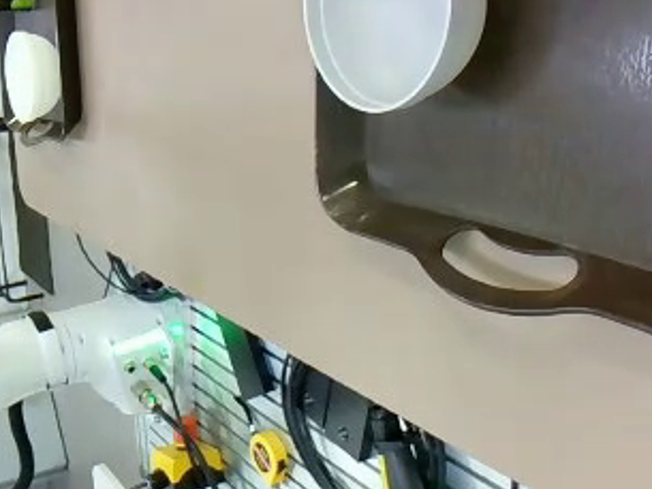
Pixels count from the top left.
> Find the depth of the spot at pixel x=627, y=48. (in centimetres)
32.3 centimetres from the camera.
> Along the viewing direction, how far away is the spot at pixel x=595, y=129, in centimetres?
It's 34.6 centimetres away.
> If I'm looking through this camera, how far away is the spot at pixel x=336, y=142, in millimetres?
About 477 millimetres.
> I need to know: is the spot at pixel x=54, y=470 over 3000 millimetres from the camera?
yes
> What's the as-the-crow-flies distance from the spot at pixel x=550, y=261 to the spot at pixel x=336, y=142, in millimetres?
Around 161 millimetres.
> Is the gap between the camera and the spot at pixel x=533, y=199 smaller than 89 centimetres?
yes
